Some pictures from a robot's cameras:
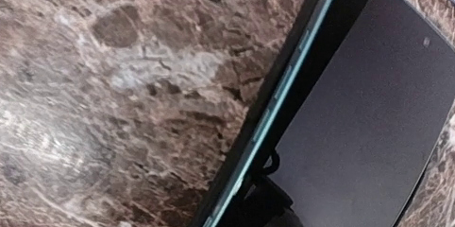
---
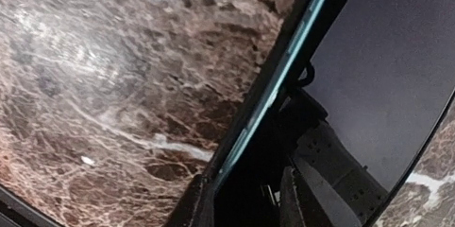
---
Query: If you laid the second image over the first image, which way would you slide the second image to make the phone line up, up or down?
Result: down
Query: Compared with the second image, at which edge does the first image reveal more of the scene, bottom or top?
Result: top
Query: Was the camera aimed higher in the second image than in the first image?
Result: no
